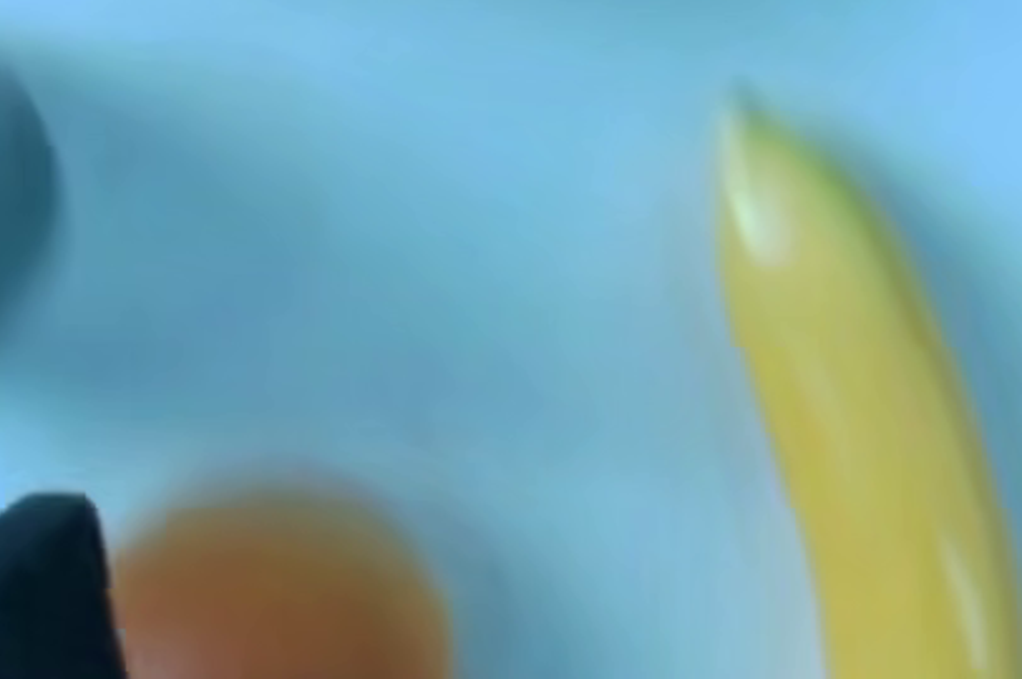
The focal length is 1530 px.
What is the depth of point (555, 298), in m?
0.297
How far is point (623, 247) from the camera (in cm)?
29.8
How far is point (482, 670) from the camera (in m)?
0.305
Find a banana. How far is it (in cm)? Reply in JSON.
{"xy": [859, 386], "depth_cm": 27.8}
